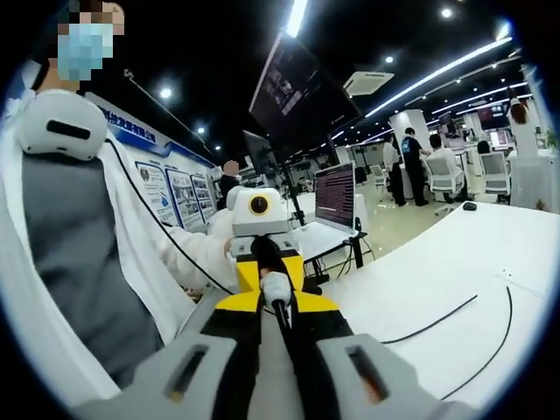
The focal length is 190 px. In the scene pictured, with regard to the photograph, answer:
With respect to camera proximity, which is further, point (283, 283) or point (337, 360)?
point (283, 283)

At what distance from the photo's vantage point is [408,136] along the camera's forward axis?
267.1 centimetres

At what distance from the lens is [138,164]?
1911 millimetres

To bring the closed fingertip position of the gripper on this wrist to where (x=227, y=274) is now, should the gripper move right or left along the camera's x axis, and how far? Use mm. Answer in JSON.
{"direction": "left", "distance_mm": 103}

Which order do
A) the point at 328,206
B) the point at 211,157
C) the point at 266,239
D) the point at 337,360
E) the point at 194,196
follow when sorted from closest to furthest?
the point at 337,360, the point at 266,239, the point at 328,206, the point at 194,196, the point at 211,157

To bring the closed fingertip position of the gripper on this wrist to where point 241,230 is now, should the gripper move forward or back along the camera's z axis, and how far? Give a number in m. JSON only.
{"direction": "forward", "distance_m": 0.124}

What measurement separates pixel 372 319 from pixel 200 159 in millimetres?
4925

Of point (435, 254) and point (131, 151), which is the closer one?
point (435, 254)

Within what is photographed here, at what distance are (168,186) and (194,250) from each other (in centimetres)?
279.9

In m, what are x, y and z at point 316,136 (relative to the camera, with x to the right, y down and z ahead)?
(0.138, -0.274, 0.634)

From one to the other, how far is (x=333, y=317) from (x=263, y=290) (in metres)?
0.058

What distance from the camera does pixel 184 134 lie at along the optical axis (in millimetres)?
3548

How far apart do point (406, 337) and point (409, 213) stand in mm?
3359

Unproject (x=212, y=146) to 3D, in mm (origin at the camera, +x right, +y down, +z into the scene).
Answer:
(-1907, -1842, 4797)

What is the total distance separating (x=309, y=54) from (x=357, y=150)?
5.671m

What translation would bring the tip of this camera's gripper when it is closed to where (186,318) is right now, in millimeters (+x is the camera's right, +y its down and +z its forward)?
(-161, 122, 121)

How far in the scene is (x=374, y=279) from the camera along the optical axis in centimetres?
52.9

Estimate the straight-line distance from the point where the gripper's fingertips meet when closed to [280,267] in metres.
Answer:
0.052

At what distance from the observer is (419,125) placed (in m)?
4.242

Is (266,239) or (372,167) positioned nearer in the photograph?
(266,239)

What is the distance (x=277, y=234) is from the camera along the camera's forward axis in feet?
0.819

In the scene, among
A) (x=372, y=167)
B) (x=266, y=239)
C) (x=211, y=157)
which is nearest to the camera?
(x=266, y=239)

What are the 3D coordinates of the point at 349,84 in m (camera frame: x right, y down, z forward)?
(1.276, -2.296, 2.586)

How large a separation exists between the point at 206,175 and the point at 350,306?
16.495 ft

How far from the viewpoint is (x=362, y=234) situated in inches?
23.85

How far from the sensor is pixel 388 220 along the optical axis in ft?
9.612

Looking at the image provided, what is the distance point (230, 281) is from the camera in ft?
1.104
